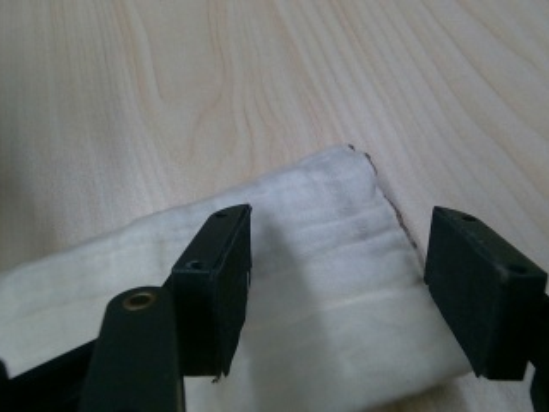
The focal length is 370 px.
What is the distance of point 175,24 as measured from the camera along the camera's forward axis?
0.563 ft

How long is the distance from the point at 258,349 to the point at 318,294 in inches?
0.97

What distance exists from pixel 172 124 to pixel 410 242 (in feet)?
0.33

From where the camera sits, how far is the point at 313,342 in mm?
112

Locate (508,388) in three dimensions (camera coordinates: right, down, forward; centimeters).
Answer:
(5.7, 4.4, 8.5)

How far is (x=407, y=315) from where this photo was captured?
11.1cm

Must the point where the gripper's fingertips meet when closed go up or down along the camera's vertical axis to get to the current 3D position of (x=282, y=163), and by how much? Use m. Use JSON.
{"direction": "up", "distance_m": 0.024}

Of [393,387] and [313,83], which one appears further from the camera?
[313,83]

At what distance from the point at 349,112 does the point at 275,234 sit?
0.183 ft

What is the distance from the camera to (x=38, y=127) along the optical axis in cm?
15.8

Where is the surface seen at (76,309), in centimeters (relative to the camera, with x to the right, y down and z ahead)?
(-6.4, 3.4, 12.5)

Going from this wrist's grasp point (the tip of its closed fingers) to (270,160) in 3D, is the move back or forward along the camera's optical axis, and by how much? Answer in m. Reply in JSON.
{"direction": "forward", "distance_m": 0.027}

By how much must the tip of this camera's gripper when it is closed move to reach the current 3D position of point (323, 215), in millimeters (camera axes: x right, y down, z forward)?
(-1, -5, 16)

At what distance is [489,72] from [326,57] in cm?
6.5

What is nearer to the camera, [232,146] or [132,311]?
[132,311]

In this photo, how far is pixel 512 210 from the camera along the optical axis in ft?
0.39

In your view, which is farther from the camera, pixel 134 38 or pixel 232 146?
pixel 134 38

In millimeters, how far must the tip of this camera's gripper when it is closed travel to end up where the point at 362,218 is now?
19

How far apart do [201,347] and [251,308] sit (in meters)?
0.05

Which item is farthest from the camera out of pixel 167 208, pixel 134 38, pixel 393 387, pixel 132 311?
pixel 134 38

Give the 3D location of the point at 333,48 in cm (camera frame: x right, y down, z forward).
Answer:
(2.5, -6.6, 15.5)

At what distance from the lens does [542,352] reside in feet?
0.20

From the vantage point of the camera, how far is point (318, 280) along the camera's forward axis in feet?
0.39

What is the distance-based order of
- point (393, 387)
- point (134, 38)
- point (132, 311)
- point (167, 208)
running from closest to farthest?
point (132, 311), point (393, 387), point (167, 208), point (134, 38)

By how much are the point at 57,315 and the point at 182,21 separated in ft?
0.43

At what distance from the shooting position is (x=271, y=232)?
0.13 meters

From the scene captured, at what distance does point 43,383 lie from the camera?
6.3 centimetres
